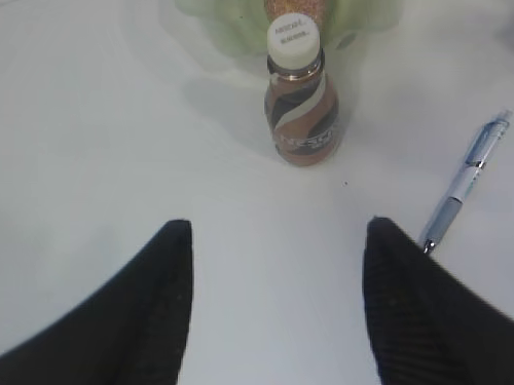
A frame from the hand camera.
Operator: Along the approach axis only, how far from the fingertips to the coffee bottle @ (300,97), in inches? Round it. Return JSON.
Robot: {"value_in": 9}
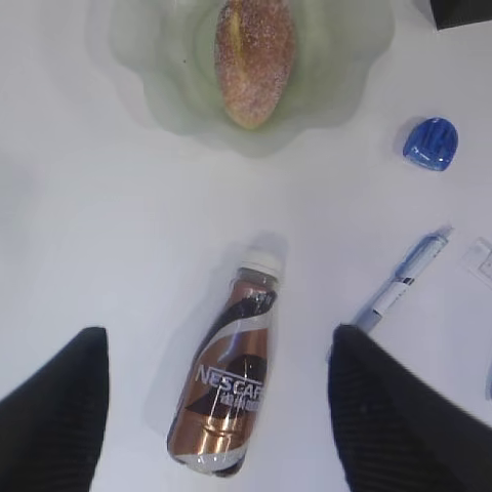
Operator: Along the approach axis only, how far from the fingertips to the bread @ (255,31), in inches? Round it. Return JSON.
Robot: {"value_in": 12}
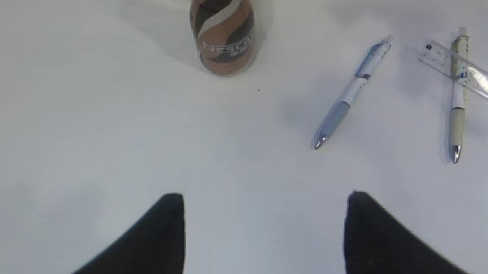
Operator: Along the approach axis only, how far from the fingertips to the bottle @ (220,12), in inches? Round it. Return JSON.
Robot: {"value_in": 9}
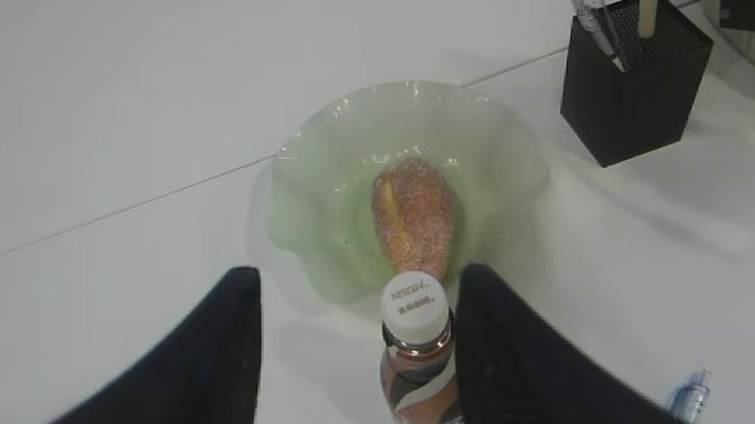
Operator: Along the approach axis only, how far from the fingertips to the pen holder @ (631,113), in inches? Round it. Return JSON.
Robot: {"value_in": 14}
